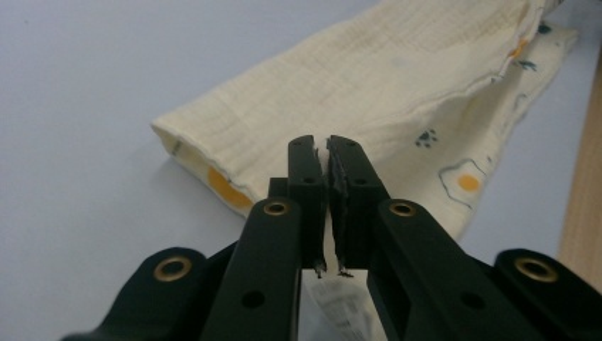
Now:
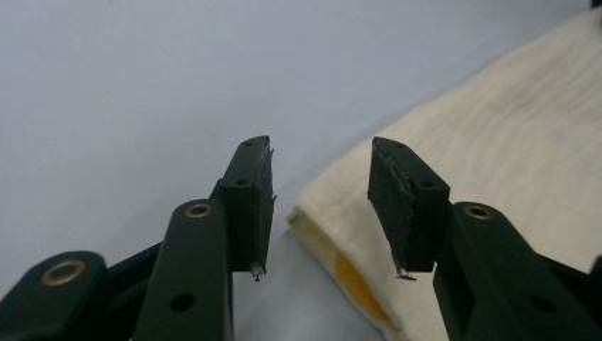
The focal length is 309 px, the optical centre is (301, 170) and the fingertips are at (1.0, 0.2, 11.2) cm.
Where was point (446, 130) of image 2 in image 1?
[291, 66]
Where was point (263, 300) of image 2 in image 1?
[152, 212]
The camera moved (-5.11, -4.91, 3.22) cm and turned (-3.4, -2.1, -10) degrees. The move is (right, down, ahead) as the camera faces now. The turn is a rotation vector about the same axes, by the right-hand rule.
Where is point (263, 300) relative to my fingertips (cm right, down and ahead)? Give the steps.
In image 1: (152, 212)
Lens distortion: small
With the camera's turn undone = (152, 212) rotated by (3.4, 2.1, 10) degrees = (163, 168)
Shift in y = 168 - 300 = -132 px
Pixels from centre = 168 - 170 = -2 px
Depth = (focal length × move down - pixels from centre × move ahead) / shift = (309 × (-4.91) - (-2) × 3.22) / (-132) = (-1517.19 - (-6.44)) / (-132) = -1510.75 / (-132) = 11.4 cm
Right of the camera = (x - centre x) × depth / focal length = (263 - 301) × 11.4 / 309 = -1.4 cm
Down from the camera = (y - centre y) × depth / focal length = (300 - 170) × 11.4 / 309 = 4.8 cm
Offset = (right, down, depth) - fingertips = (-1.4, 4.8, 11.4) - (1.0, 0.2, 11.2) = (-2.4, 4.6, 0.2) cm
Would the fingertips close on that exact spot? no
